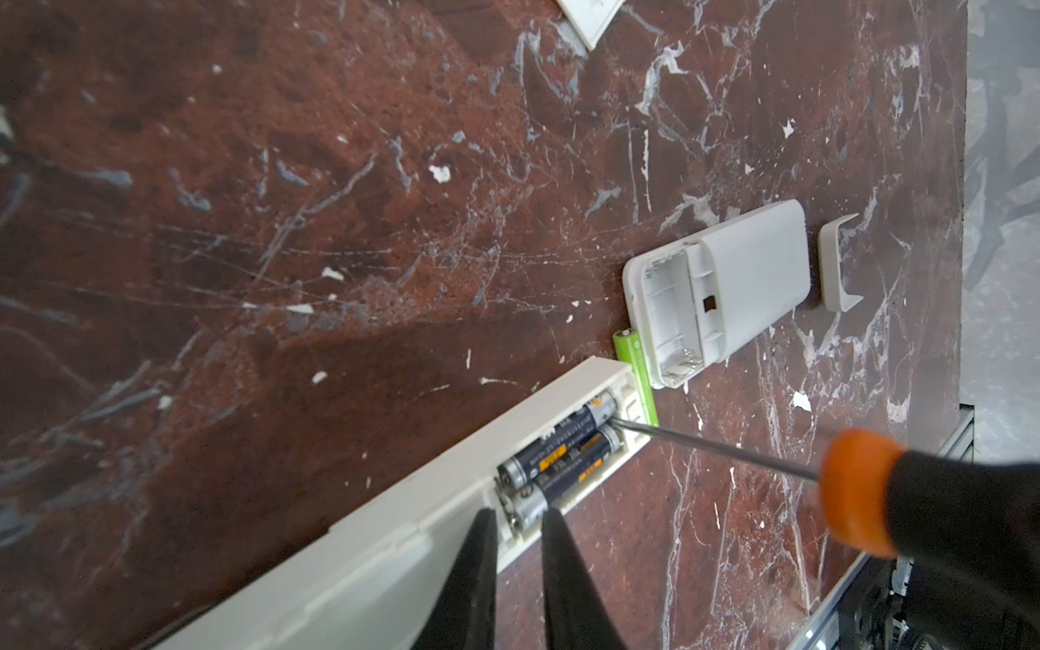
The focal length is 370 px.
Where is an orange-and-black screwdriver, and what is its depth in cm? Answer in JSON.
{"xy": [855, 489], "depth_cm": 5.7}
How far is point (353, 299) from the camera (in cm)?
10.0
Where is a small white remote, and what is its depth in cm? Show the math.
Location: (732, 282)
Edge pixels: (700, 231), (745, 344)
Apparent span = √((745 - 700)² + (344 - 231)²) = 122 px
Physical span ≈ 5.5 cm
Distance from the camera = focal length · physical span / apparent span = 370 · 5.5 / 122 = 16.7 cm
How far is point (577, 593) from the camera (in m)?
0.07
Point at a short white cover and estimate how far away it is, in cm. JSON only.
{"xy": [831, 265], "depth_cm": 23.1}
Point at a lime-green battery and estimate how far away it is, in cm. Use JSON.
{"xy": [630, 346], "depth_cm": 14.4}
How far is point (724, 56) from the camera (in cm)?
17.9
